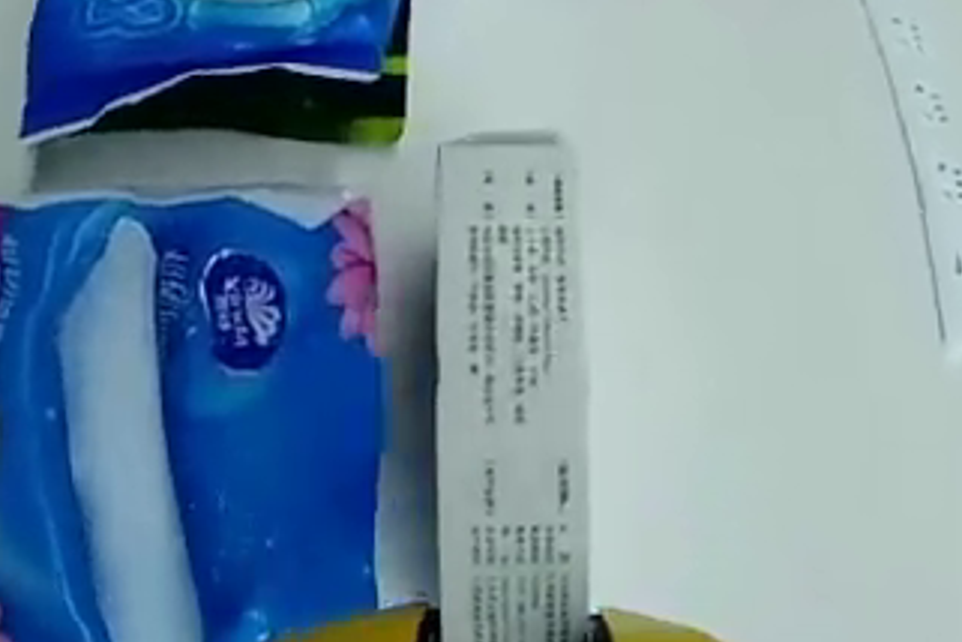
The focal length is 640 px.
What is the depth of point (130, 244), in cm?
10.2
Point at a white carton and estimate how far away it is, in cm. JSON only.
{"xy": [510, 388], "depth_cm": 11.2}
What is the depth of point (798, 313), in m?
0.21
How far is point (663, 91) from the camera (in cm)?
21.2
